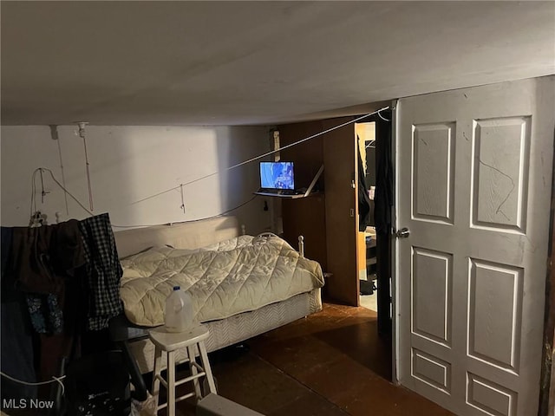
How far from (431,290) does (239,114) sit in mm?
1862

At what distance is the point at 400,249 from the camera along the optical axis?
2723 millimetres

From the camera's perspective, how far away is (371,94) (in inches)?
88.0

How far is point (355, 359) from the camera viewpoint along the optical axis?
3229 mm

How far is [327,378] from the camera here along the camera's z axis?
117 inches

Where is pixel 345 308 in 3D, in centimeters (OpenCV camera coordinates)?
(70, 103, 425)

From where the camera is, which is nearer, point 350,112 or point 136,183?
point 350,112

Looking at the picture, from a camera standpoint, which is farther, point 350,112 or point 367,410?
point 350,112

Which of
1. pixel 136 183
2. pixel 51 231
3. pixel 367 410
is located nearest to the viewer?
pixel 51 231

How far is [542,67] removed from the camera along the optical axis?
1688mm

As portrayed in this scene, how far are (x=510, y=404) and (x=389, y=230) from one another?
136cm

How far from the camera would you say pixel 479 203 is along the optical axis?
7.29ft

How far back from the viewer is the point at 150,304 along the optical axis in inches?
106

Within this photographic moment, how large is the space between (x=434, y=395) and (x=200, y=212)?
2.88 m

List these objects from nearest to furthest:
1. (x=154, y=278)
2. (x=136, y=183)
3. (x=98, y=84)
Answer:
1. (x=98, y=84)
2. (x=154, y=278)
3. (x=136, y=183)

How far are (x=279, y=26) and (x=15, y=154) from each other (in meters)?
3.20

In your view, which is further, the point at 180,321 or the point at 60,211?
the point at 60,211

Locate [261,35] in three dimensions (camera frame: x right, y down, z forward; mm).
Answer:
(-40, -425, 1017)

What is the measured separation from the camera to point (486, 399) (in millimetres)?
2322

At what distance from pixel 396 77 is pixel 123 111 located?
1.67m

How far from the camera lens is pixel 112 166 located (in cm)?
385

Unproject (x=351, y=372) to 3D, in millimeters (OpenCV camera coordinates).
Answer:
(549, 1216, 3049)

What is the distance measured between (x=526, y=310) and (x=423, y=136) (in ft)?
3.59
